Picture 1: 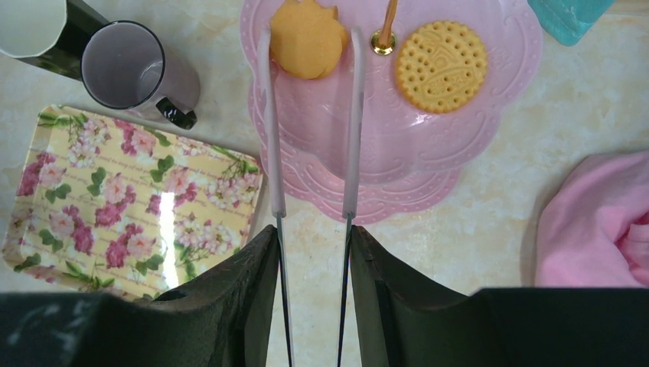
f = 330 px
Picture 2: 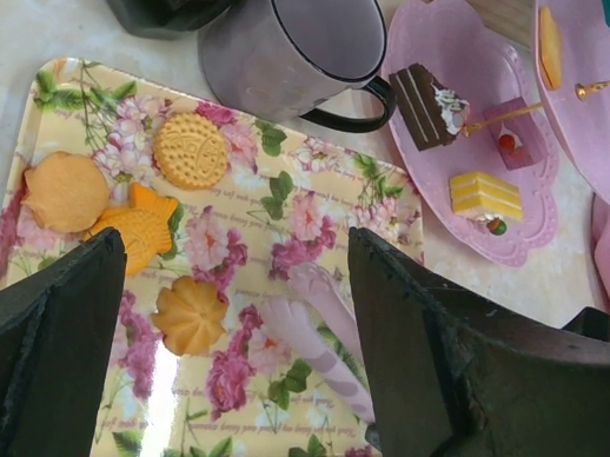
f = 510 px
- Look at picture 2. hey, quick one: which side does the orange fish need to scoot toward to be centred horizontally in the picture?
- Right.
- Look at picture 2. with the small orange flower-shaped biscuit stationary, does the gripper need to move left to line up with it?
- Yes.
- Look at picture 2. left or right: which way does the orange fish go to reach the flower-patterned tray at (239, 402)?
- Right.
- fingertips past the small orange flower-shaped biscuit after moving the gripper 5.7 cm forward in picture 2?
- Yes.
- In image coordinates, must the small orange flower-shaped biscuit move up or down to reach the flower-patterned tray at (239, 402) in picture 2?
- Down.
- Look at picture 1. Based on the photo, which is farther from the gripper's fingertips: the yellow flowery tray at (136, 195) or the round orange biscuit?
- The yellow flowery tray.
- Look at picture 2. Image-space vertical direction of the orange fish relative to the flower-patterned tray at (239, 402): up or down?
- Up.
